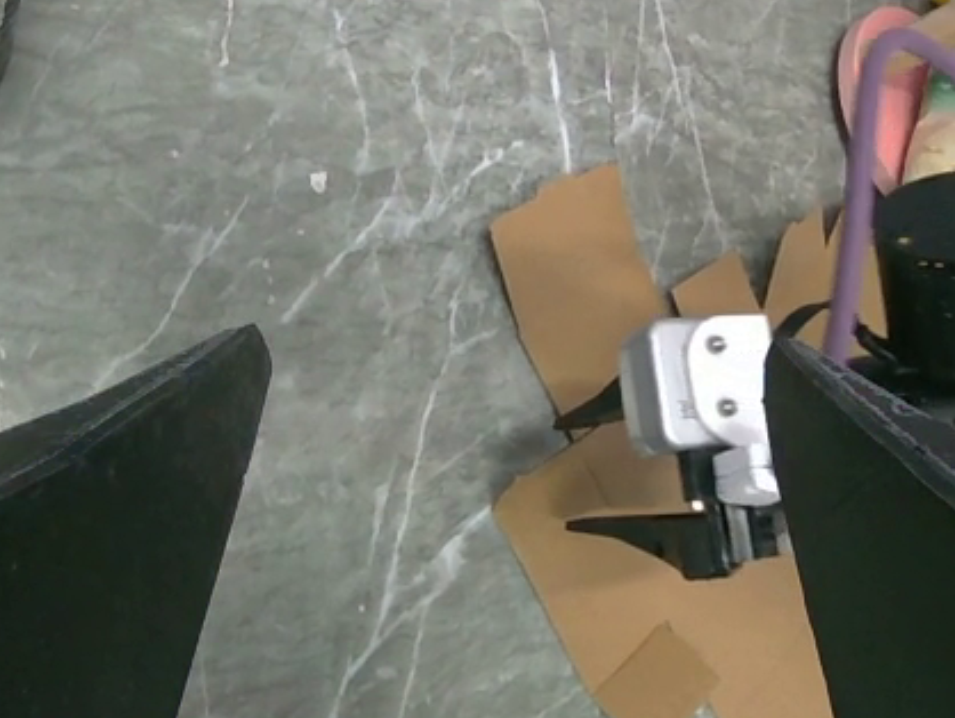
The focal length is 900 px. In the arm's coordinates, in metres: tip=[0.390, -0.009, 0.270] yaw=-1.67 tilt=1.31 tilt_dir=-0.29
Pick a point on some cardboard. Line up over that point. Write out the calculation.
Cardboard: at (663, 645)
Where the gripper would land: (162, 481)
Error right in the image ≈ 0.256 m
Error up in the image ≈ -0.064 m
Image right, in the arm's axes = (cos(yaw), sin(yaw)) = (cos(-1.67), sin(-1.67)) = (-0.099, -0.995)
Image up, in the arm's axes = (-sin(yaw), cos(yaw)) = (0.995, -0.099)
Move = error right · image right + error up · image up = 0.256 · (-0.099, -0.995) + (-0.064) · (0.995, -0.099) = (-0.089, -0.248) m
Target = tip + move = (0.390, -0.009) + (-0.089, -0.248) = (0.301, -0.257) m
Length of the move = √((-0.089)² + (-0.248)²) = 0.263 m
Lined up before moving (within 0.02 m)? 0.263 ≥ 0.02, so no
